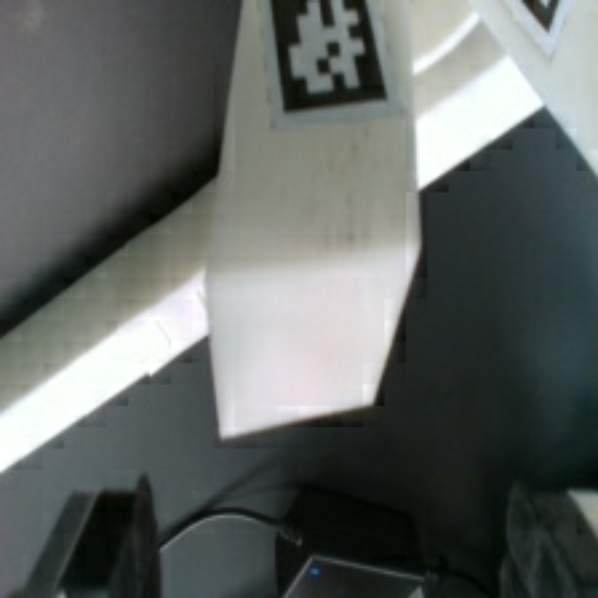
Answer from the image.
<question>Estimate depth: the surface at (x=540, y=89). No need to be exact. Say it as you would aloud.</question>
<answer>eleven centimetres</answer>
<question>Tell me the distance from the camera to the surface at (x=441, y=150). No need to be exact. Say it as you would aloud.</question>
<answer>seventeen centimetres</answer>
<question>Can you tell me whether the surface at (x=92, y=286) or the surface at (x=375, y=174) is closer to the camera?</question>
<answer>the surface at (x=375, y=174)</answer>
